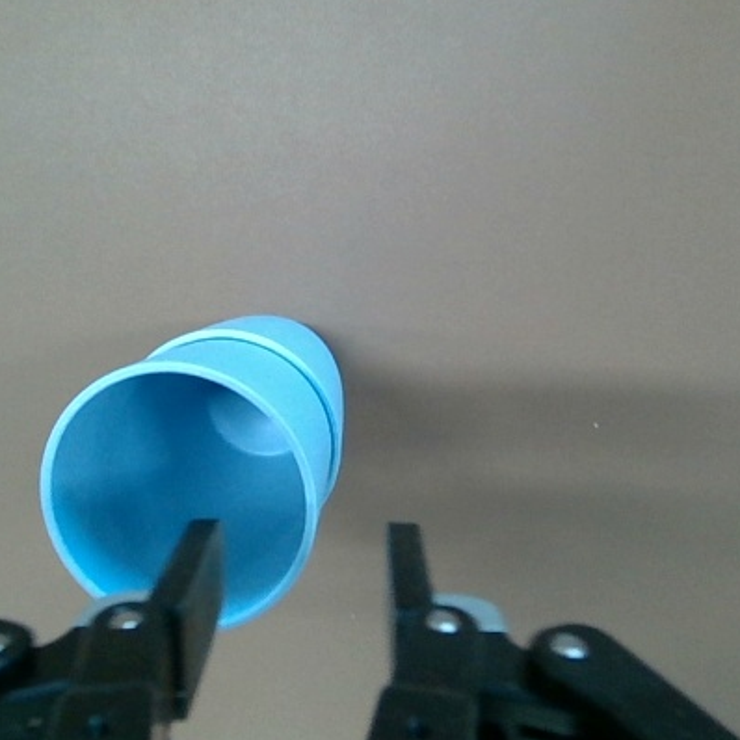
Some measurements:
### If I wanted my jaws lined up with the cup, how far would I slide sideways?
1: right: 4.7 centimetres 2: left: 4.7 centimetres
2: left: 4.7 centimetres

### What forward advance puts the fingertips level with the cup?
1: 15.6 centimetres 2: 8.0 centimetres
1: 15.6 centimetres

